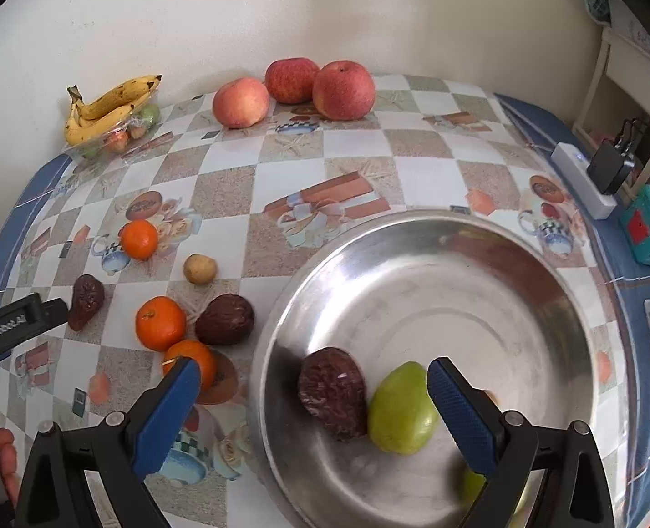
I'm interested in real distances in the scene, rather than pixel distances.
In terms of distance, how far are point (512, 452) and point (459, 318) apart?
0.144 m

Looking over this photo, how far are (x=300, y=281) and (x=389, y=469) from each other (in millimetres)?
132

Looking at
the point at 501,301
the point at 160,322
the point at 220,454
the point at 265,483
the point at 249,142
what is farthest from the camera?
the point at 249,142

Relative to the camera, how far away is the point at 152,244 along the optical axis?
0.720 feet

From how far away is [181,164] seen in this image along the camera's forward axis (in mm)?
290

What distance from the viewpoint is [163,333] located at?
0.531ft

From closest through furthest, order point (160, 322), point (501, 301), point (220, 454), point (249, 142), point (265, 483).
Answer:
point (265, 483) → point (220, 454) → point (160, 322) → point (501, 301) → point (249, 142)

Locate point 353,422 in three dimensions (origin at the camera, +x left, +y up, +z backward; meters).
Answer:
(-0.017, -0.086, -0.134)

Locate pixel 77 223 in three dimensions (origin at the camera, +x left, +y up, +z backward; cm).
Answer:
(33.5, 6.2, -26.7)

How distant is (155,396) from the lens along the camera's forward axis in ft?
0.231

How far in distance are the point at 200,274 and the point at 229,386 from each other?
0.086 metres

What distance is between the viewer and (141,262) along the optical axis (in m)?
0.227

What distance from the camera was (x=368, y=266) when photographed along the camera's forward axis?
0.639 ft

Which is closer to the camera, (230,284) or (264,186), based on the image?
(230,284)

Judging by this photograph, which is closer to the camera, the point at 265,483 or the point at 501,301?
the point at 265,483

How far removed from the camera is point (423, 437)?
12.0 cm

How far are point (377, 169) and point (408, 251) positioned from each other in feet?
0.323

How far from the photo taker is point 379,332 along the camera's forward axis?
0.183 metres

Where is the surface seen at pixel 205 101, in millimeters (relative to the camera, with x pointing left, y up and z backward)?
(203, 289, -399)

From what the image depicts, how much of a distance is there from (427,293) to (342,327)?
68 millimetres

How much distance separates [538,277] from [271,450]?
21.7 centimetres

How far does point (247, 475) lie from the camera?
0.444ft

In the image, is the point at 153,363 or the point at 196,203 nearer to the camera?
the point at 153,363
